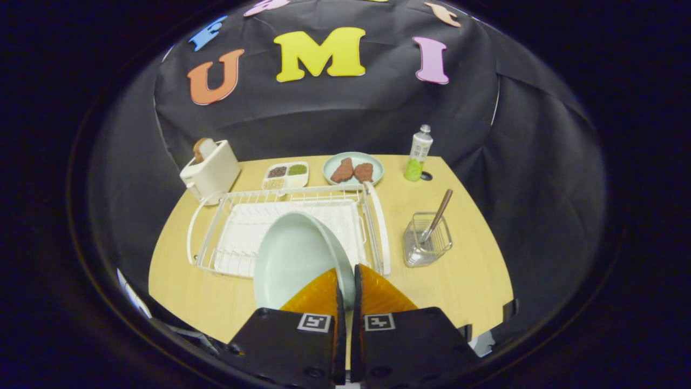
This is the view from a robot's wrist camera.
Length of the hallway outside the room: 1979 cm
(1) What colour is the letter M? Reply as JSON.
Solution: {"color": "yellow"}
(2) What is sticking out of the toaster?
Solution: a slice of bread
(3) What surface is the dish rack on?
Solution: a light wooden table
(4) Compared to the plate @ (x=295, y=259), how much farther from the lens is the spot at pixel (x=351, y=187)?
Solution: 24.2 centimeters
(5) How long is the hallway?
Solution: The hallway is 1979 cm long.
